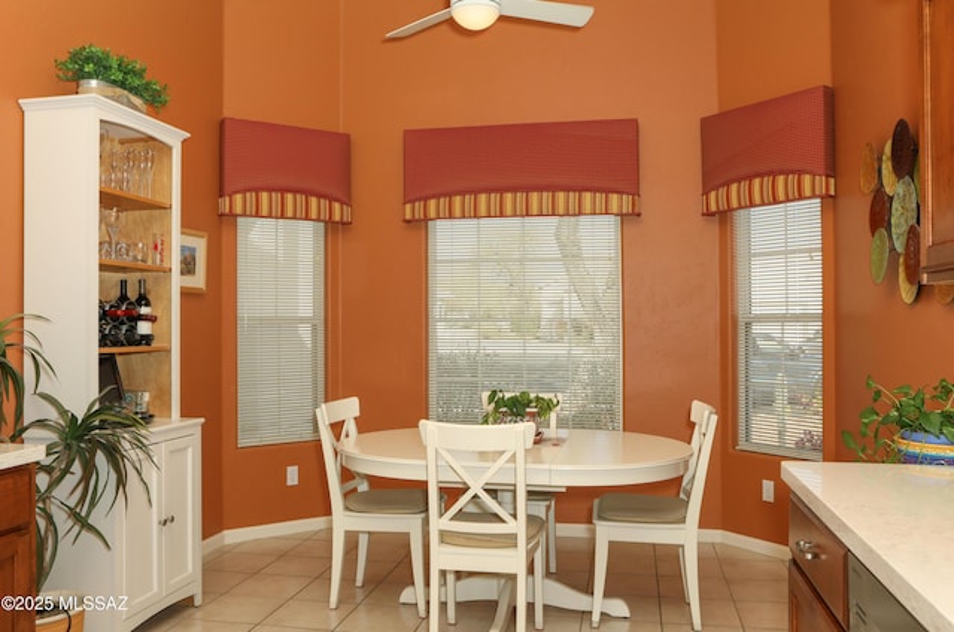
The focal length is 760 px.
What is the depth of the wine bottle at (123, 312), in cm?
329.9
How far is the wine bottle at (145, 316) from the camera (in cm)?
336.3
